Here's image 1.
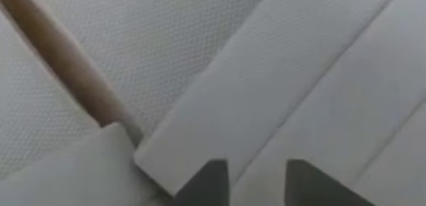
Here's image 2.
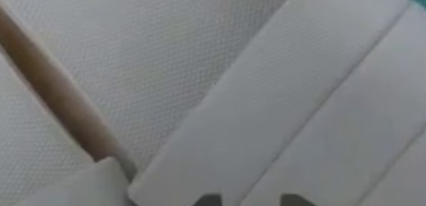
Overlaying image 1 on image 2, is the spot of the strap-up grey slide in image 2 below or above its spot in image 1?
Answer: below
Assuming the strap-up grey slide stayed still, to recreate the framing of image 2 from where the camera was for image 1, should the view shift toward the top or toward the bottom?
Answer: toward the top
